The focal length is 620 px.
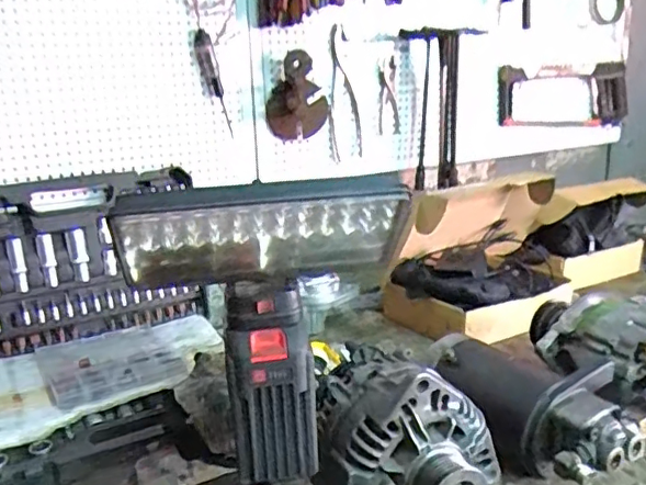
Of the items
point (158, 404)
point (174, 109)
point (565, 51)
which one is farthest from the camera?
point (565, 51)

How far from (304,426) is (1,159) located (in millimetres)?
613

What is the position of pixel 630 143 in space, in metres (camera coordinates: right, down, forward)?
(0.826, -0.267, 1.713)

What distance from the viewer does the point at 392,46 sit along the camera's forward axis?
1.20 meters

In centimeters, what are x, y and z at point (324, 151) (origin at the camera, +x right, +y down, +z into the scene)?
(0.2, -17.0, 117.2)

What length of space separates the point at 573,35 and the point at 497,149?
295mm

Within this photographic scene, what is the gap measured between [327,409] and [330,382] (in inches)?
1.10

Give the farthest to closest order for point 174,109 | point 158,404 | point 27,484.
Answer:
point 174,109 → point 158,404 → point 27,484

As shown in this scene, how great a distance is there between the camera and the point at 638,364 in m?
0.76

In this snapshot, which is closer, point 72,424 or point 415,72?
point 72,424

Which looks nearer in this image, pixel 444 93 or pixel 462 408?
pixel 462 408

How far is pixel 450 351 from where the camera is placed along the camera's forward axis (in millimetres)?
788

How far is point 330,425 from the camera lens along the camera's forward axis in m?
0.63

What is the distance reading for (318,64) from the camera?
110.4 centimetres

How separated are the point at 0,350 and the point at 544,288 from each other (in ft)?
2.94

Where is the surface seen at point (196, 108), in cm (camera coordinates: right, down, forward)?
(-20.6, -21.9, 101.2)

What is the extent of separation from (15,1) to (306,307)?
62.9cm

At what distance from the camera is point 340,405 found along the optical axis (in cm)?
62.0

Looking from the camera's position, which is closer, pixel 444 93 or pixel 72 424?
pixel 72 424

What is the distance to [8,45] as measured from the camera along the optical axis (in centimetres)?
80.1

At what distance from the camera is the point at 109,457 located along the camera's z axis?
711 mm

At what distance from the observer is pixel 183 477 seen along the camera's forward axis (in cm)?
71.4

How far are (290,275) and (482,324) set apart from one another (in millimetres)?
575
